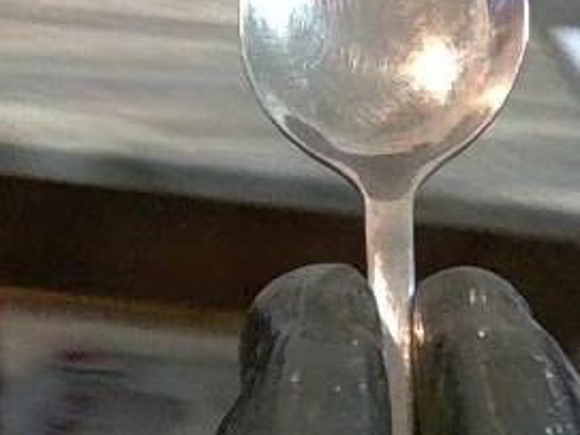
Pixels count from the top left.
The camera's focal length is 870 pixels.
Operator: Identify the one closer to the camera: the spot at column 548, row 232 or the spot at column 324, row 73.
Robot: The spot at column 324, row 73.
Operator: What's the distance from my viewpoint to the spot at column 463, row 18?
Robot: About 11.8 centimeters.
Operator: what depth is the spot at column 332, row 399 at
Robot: About 6.7 centimeters.
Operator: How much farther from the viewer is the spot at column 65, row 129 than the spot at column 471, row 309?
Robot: About 28.9 centimeters.
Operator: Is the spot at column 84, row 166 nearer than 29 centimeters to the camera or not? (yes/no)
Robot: No.
